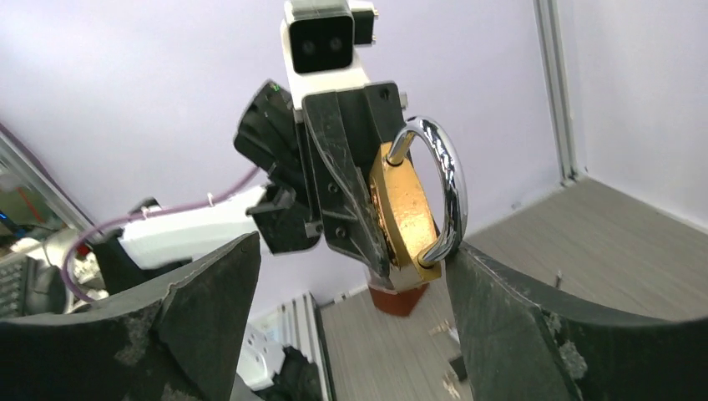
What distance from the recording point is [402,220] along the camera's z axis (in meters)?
0.159

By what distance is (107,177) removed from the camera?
2.296ft

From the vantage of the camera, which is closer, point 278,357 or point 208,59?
point 278,357

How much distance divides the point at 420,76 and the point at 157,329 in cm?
75.3

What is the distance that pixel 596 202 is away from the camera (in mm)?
777

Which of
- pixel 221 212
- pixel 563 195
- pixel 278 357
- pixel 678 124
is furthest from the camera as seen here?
pixel 563 195

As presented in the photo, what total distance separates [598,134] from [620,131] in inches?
2.41

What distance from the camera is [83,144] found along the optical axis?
2.187ft

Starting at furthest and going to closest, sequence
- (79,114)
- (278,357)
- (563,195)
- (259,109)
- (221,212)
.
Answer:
1. (563,195)
2. (79,114)
3. (278,357)
4. (221,212)
5. (259,109)

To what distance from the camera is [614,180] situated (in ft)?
2.592

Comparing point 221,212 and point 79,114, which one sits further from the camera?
point 79,114

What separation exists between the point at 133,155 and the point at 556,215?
35.00 inches

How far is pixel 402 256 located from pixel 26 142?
794mm

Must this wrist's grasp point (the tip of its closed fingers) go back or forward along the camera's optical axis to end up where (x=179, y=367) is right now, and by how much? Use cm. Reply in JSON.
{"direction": "back", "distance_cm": 6.6}

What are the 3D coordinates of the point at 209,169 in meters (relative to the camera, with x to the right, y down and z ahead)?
(-0.299, -0.067, 0.736)

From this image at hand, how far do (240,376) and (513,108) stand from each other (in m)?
0.768

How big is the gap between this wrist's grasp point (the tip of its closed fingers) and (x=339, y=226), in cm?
8.7

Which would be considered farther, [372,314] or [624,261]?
[372,314]

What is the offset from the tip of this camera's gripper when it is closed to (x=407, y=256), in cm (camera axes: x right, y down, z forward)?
(2.5, 0.7, 0.8)

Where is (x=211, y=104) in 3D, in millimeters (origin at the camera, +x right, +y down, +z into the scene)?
(-276, -185, 686)

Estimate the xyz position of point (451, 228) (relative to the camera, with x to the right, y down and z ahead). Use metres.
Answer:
(0.032, 0.009, 0.122)

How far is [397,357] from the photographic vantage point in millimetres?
664

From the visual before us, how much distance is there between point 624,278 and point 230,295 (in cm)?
70.7

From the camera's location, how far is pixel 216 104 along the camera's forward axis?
0.688 metres

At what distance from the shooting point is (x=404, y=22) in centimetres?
69.7

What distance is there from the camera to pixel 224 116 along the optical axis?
2.294 feet

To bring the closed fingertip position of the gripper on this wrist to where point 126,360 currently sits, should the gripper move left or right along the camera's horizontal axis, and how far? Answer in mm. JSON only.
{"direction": "left", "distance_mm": 38}
